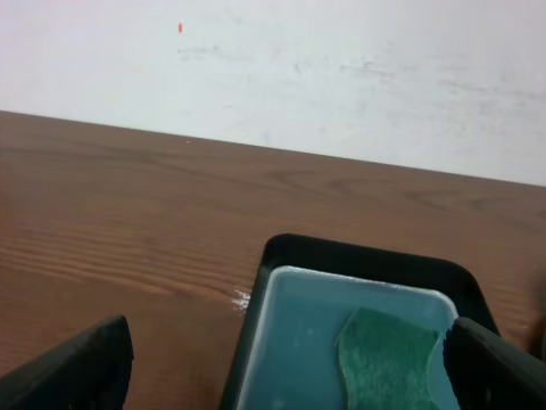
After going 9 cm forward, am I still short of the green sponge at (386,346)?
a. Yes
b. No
a
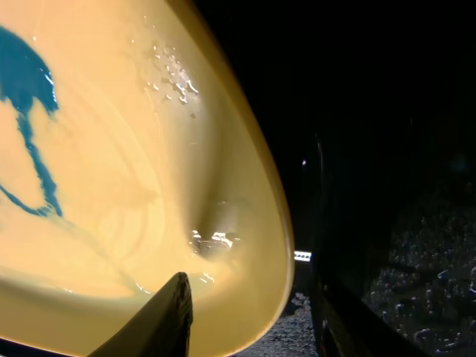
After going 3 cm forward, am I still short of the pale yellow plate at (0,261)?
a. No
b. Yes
b
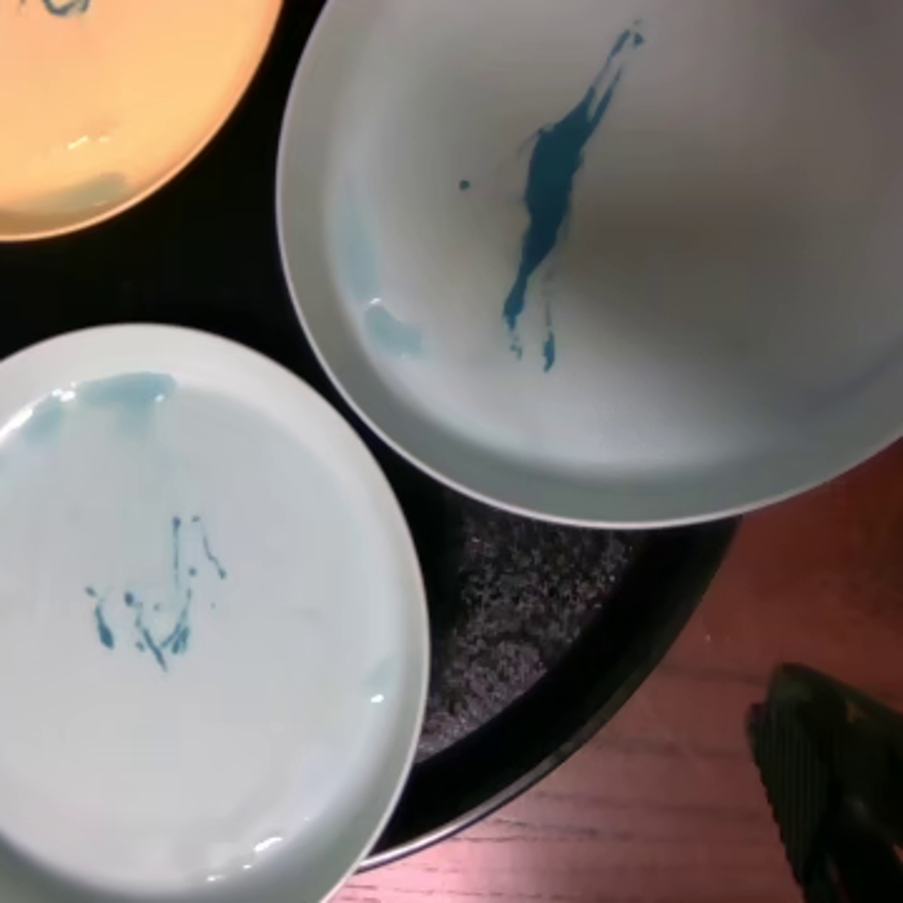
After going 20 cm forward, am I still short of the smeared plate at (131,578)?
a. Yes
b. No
b
